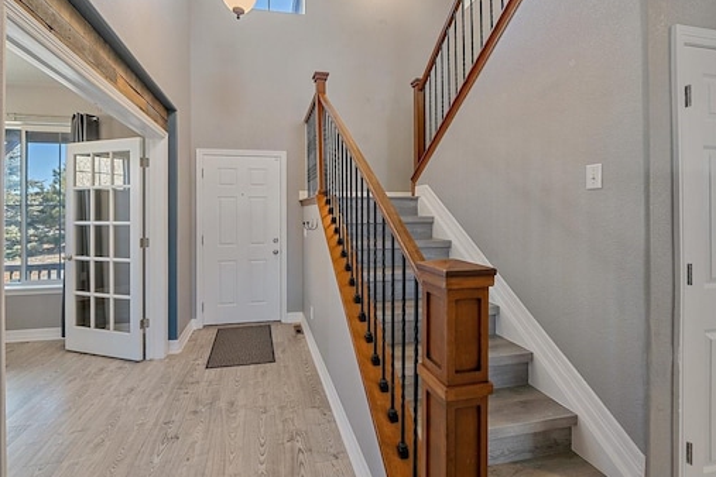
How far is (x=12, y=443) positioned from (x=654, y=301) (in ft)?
10.9

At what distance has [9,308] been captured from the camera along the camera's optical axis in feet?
11.3

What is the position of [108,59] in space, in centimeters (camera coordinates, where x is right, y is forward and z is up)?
(-142, 185, 101)

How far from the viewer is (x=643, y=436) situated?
161 cm

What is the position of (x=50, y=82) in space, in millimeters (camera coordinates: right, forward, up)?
(-3277, 3445, 1661)

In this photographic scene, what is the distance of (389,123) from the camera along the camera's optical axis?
4.32m

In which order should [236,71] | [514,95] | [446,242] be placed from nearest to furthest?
1. [514,95]
2. [446,242]
3. [236,71]

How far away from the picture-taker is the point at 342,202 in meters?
2.47

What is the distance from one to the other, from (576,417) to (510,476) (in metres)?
0.44

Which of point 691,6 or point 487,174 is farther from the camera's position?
point 487,174

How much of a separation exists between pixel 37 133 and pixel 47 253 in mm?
1308

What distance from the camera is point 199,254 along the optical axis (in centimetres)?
382

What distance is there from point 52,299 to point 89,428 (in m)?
2.20

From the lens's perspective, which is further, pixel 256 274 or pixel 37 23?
pixel 256 274

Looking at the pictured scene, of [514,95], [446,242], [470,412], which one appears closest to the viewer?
[470,412]

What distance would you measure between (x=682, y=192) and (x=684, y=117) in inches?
12.2

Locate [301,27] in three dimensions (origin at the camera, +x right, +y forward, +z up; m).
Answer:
(-0.68, 4.00, 2.49)

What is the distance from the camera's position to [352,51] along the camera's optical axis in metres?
4.17

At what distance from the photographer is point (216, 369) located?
9.67ft

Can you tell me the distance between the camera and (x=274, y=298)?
4.10m

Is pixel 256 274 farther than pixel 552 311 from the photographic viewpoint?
Yes

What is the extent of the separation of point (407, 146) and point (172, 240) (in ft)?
9.33

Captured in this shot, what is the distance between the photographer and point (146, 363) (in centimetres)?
300
